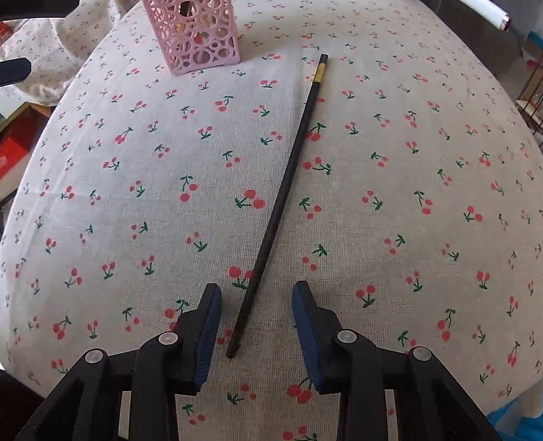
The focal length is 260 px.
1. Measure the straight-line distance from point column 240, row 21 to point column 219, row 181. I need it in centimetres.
23.9
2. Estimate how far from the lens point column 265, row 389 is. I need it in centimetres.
10.5
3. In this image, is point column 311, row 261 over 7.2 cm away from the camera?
Yep
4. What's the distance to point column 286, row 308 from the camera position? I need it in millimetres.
122
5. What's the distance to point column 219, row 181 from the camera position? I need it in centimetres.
15.2
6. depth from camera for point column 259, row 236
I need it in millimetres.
138
